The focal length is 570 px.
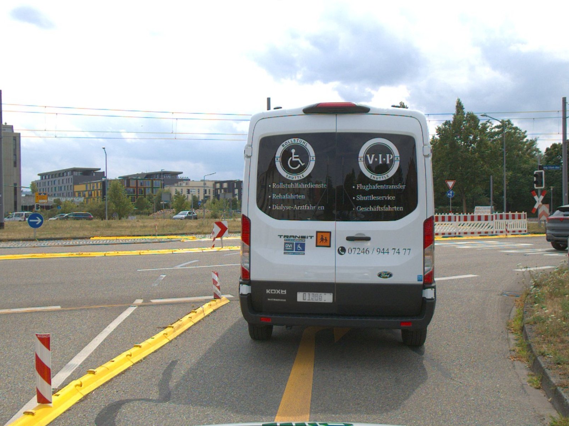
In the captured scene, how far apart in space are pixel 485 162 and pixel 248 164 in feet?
198

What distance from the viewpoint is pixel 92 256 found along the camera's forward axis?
16.7 meters

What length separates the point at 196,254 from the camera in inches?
684

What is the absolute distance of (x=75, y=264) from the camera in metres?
14.9

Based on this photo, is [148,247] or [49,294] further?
[148,247]

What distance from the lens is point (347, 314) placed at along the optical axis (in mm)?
5408

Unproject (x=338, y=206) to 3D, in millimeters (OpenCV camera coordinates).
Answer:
(509, -58, 5393)

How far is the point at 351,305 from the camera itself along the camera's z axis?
5424 millimetres

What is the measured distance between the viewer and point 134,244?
71.4ft

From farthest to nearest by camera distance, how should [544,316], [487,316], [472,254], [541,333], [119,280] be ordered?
[472,254], [119,280], [487,316], [544,316], [541,333]

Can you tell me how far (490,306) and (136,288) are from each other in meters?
6.23

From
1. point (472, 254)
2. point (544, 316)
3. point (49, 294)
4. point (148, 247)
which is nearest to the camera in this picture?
point (544, 316)

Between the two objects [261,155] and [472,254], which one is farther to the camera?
[472,254]

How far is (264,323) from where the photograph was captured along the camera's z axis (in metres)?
5.46

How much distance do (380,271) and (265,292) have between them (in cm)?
110

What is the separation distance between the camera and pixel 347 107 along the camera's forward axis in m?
5.47

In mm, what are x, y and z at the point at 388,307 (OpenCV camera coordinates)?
(968, 838, 5360)

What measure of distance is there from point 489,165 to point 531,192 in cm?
2813

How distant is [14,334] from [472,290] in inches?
299

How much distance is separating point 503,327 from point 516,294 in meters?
3.10

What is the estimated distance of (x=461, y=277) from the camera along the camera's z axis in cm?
1230

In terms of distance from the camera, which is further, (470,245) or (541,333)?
(470,245)

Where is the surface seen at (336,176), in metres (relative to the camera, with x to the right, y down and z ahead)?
(0.49, -0.33, 5.44)
